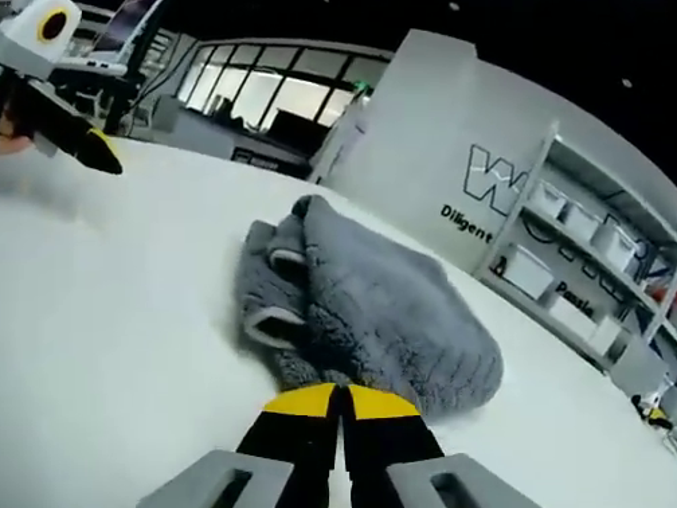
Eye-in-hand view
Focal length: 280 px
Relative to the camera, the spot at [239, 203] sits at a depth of 0.4m.
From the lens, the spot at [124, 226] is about 0.2m away.
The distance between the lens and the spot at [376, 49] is 3.0m.
